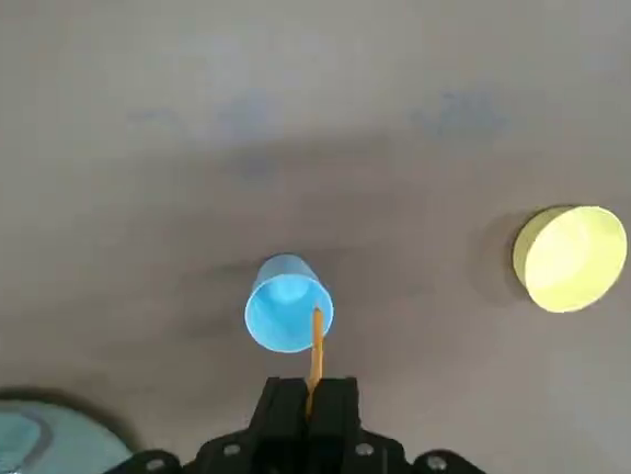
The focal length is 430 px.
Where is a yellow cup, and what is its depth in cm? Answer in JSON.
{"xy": [571, 249], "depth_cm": 48.8}
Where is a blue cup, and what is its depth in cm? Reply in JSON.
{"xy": [286, 291], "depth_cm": 44.3}
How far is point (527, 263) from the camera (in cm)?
43.7
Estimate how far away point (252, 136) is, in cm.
38.9
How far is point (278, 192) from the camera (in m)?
0.411
